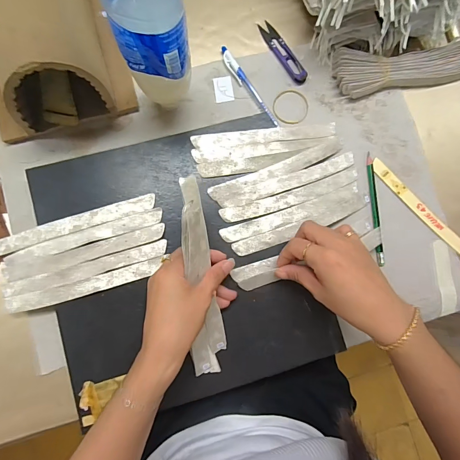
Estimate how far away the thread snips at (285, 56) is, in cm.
43.7
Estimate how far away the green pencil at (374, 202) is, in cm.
41.7
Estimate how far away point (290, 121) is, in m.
0.427
